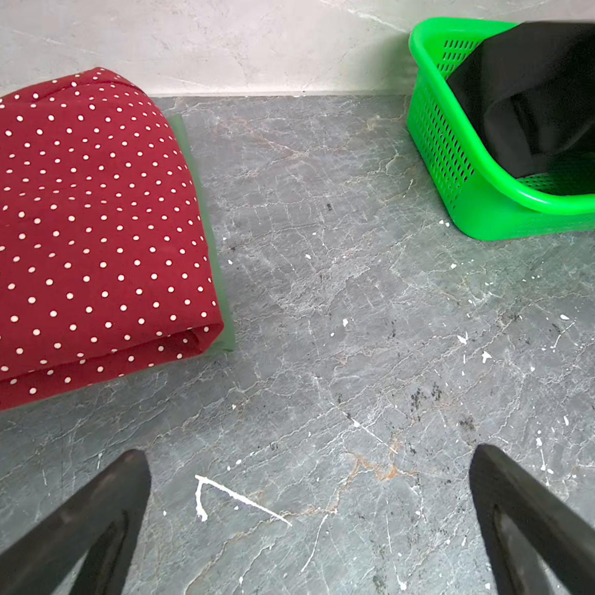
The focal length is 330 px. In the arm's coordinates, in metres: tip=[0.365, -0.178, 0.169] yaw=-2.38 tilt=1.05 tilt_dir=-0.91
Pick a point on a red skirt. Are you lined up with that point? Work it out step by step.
Red skirt: at (15, 231)
Going straight down, the gripper lands at: (272, 495)
Offset right in the picture ~ -0.169 m
Offset up in the picture ~ 0.125 m
Picture right, in the arm's axes = (cos(yaw), sin(yaw)) = (cos(-2.38), sin(-2.38)) = (-0.724, -0.690)
Picture up, in the arm's axes = (-sin(yaw), cos(yaw)) = (0.690, -0.724)
Move = offset right * picture right + offset up * picture up = -0.169 * (-0.724, -0.690) + 0.125 * (0.690, -0.724) = (0.209, 0.026) m
New position = tip + move = (0.365, -0.178) + (0.209, 0.026) = (0.574, -0.152) m
Distance to move = sqrt(0.209**2 + 0.026**2) = 0.211 m
Lined up (within 0.02 m)? 0.211 >= 0.02, so no
